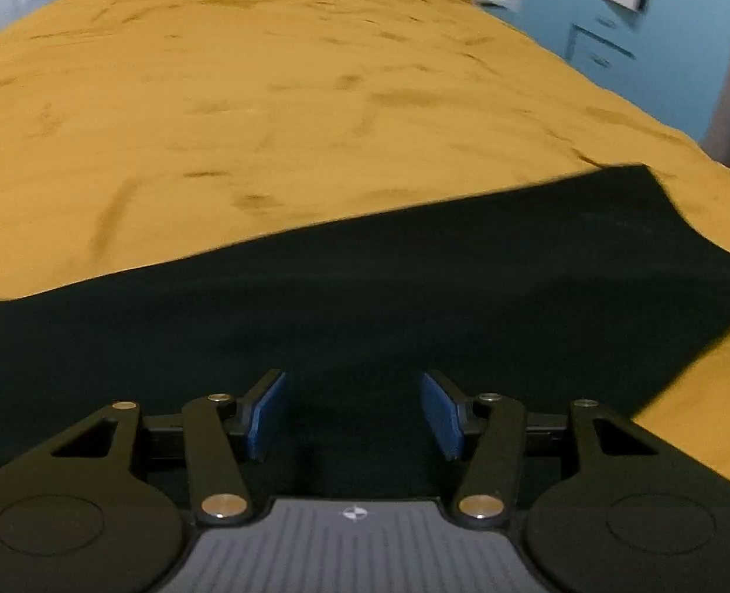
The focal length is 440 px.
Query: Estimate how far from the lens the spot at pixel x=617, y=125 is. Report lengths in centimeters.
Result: 49 cm
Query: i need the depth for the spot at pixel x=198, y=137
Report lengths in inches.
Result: 16 in
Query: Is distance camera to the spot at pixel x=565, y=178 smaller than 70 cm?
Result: Yes
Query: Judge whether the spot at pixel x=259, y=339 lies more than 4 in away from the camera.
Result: Yes
